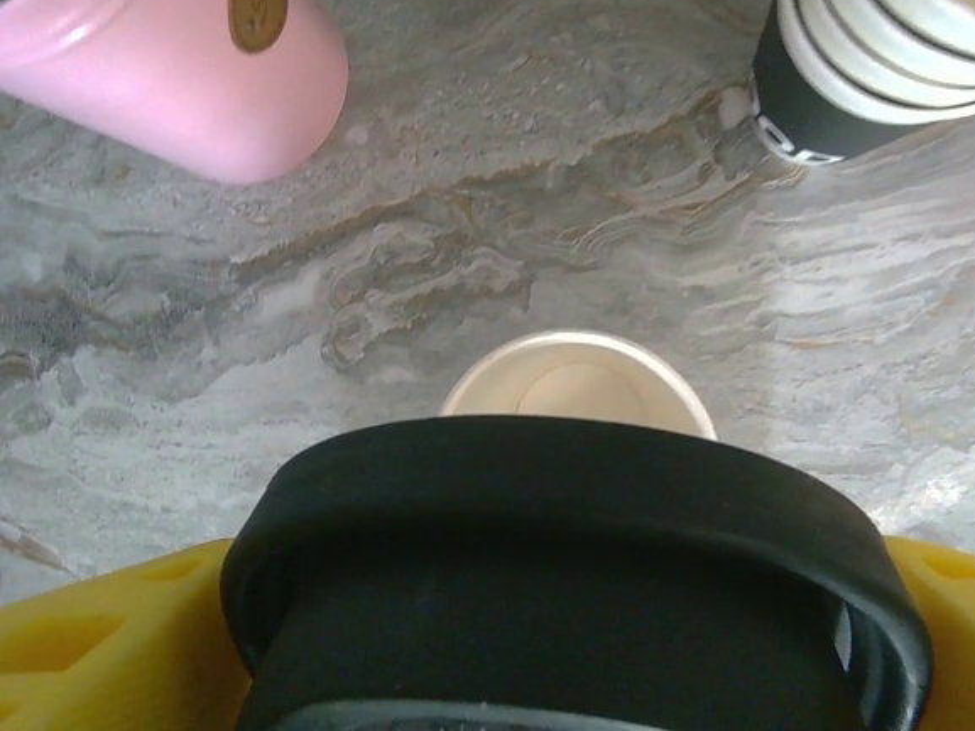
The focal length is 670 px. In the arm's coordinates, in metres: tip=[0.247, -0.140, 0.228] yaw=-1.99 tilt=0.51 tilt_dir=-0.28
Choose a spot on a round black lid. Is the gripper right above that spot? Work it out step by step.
Round black lid: pixel (558, 579)
Going straight down, the gripper lands at: (558, 576)
Error right in the picture: about 0.003 m
Error up in the picture: about 0.011 m
Picture right, in the arm's axes = (cos(yaw), sin(yaw)) = (cos(-1.99), sin(-1.99)) = (-0.407, -0.913)
Picture up, in the arm's axes = (-sin(yaw), cos(yaw)) = (0.913, -0.407)
Move = error right * picture right + error up * picture up = 0.003 * (-0.407, -0.913) + 0.011 * (0.913, -0.407) = (0.009, -0.007) m
New position = tip + move = (0.247, -0.140) + (0.009, -0.007) = (0.256, -0.147) m
Length of the move = sqrt(0.009^2 + (-0.007)^2) = 0.011 m
Lined up (within 0.02 m)? 0.011 < 0.02, so yes
